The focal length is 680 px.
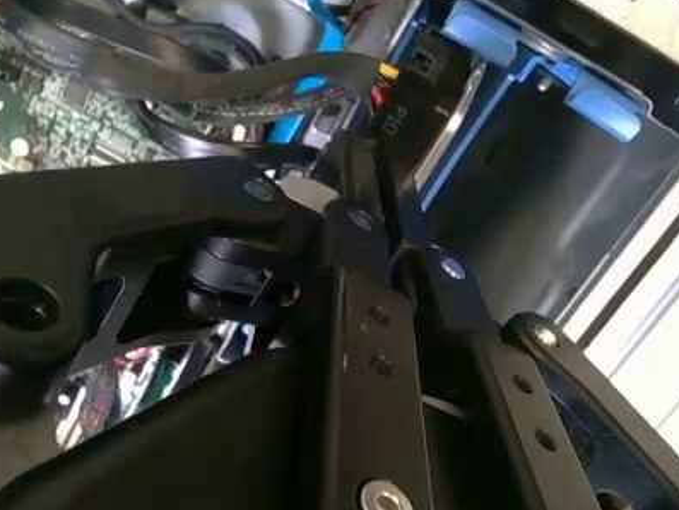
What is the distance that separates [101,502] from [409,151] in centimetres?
11.7

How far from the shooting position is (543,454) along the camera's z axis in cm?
8.3

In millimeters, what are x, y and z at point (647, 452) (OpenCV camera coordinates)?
(45, 29, 100)

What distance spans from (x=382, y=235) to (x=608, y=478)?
0.053 meters

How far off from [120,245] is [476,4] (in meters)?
0.098

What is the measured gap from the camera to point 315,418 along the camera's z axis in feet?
0.252

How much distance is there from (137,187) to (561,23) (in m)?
0.099

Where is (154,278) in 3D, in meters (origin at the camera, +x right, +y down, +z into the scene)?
(-0.029, 0.004, 0.107)

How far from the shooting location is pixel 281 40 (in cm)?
29.2

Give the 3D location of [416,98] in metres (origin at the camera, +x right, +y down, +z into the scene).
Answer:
(0.018, -0.037, 0.157)

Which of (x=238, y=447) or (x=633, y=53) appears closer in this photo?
(x=238, y=447)

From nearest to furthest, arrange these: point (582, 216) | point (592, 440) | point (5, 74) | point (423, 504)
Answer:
point (423, 504), point (592, 440), point (582, 216), point (5, 74)

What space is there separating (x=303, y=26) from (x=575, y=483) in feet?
0.810

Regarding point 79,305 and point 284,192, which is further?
point 284,192

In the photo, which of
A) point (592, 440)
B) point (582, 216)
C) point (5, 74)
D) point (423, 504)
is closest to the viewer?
point (423, 504)

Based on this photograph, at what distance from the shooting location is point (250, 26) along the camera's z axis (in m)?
0.291

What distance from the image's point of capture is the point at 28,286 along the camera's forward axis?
2.94 inches

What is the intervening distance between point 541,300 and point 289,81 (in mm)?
87

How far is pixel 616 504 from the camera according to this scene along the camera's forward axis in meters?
0.102

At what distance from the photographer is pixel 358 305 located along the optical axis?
95 mm

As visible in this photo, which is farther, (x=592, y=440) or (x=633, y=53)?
(x=633, y=53)

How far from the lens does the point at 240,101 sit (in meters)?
0.155

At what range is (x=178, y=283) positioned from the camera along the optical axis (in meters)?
0.109
